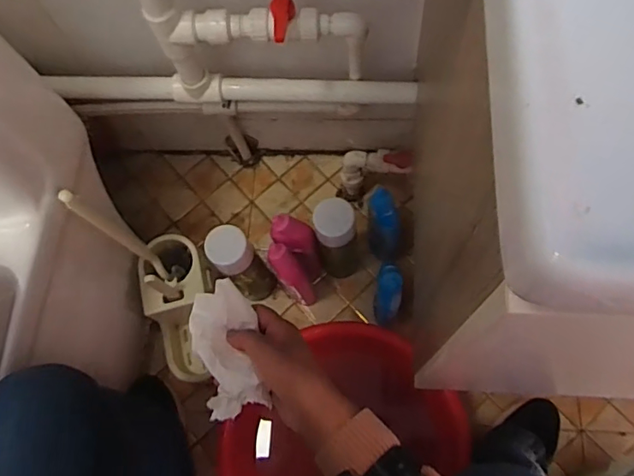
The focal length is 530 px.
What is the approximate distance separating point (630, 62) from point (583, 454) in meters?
0.642

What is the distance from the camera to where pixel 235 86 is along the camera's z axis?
77.9 centimetres

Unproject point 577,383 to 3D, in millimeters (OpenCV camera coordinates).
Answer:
(460, 257, 924)

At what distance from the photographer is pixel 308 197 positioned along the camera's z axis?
1.055m

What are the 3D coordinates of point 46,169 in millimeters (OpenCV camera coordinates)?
(-327, -82, 661)

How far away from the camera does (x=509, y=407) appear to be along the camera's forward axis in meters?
0.879

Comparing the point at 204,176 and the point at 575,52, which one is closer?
the point at 575,52

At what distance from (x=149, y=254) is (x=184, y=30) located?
35.9cm

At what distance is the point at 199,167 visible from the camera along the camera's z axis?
1.098 metres

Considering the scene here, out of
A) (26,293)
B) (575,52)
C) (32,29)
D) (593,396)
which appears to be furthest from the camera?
(593,396)

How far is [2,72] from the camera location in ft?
1.960

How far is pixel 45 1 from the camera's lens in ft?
2.373

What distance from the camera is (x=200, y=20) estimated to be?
2.154ft

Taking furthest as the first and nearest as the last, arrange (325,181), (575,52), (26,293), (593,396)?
(325,181) > (593,396) > (26,293) > (575,52)

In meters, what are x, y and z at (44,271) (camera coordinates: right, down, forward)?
(-0.333, 0.041, 0.667)

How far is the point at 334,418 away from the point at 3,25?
69.0 cm

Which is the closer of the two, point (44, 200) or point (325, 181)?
point (44, 200)

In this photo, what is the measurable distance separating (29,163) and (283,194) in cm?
49.9

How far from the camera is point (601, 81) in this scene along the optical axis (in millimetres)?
547

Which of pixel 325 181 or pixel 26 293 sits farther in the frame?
pixel 325 181

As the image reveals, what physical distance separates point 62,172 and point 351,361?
0.536 metres

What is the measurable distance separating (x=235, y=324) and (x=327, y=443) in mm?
138

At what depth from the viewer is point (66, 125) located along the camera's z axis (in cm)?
69.5
